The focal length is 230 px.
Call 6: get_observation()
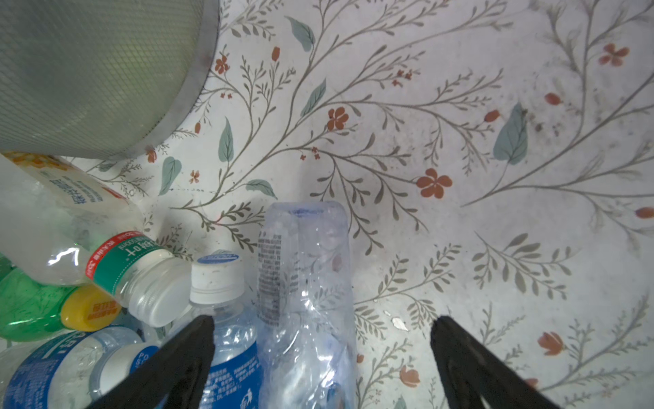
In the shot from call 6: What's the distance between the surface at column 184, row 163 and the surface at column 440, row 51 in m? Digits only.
0.206

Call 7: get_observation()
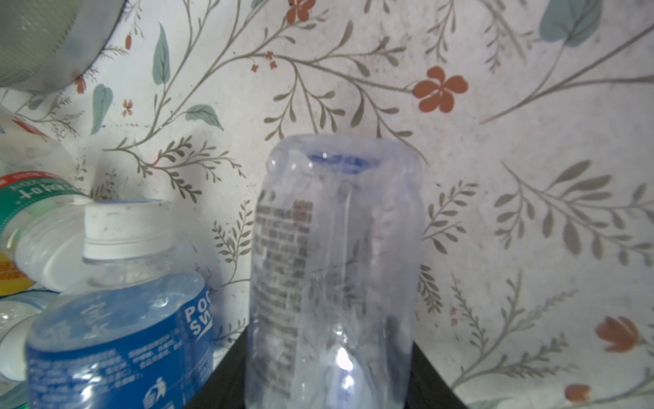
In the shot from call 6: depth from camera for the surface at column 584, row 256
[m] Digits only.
0.125

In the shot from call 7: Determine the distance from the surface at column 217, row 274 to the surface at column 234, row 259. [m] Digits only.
0.015

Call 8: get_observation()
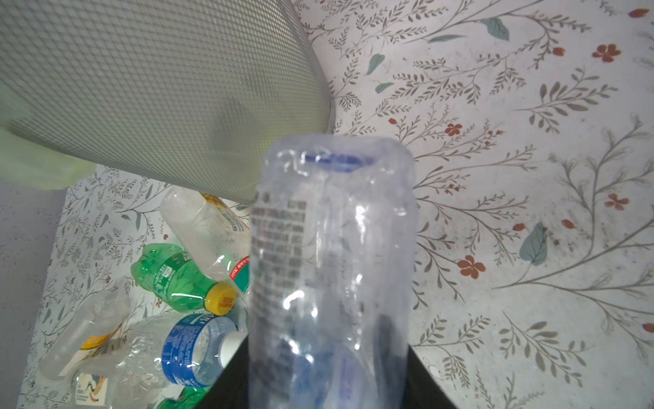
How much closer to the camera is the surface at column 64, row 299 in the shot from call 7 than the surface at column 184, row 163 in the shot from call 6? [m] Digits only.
0.098

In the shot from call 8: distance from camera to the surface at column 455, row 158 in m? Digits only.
0.227

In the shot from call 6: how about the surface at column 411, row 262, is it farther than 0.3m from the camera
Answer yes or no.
no

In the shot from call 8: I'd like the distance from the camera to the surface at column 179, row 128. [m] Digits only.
0.164

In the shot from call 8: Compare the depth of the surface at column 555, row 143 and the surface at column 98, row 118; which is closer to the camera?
surface at column 98, row 118

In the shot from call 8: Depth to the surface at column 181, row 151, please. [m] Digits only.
0.182

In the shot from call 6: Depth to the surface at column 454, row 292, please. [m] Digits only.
0.140

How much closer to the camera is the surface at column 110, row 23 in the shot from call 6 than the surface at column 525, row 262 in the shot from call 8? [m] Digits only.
0.060

